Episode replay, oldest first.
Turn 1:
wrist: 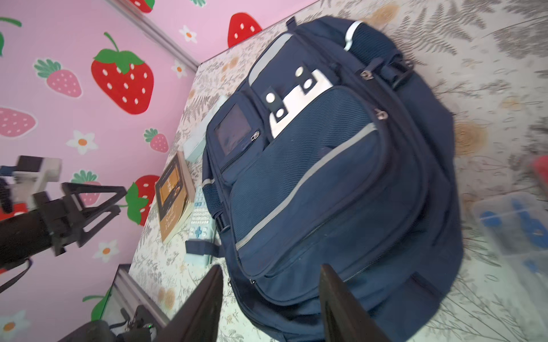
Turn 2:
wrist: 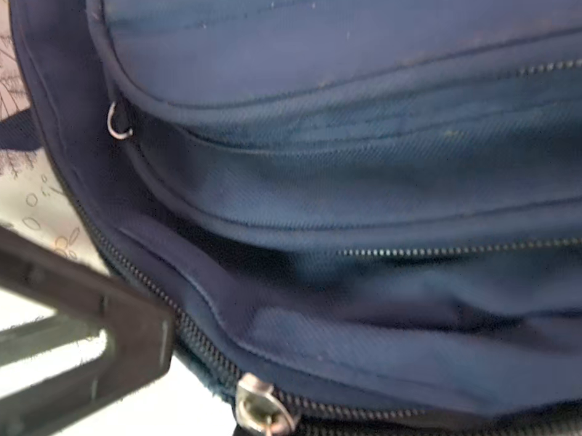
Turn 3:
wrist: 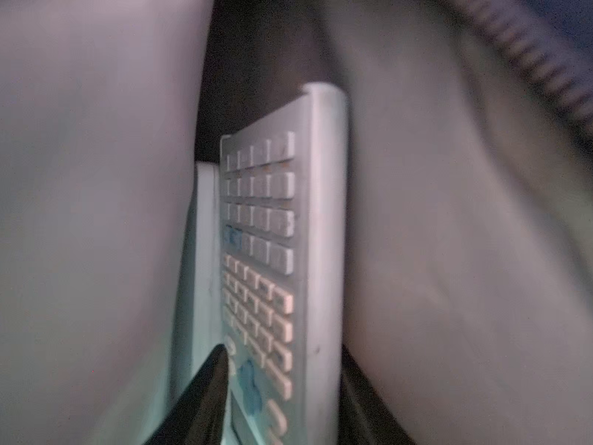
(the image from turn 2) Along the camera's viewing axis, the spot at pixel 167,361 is 11 cm out.
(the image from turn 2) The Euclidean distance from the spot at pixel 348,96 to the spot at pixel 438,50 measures 2 cm.
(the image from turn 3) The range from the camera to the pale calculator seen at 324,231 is 7 cm.
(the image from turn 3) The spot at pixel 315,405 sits 7 cm from the camera.
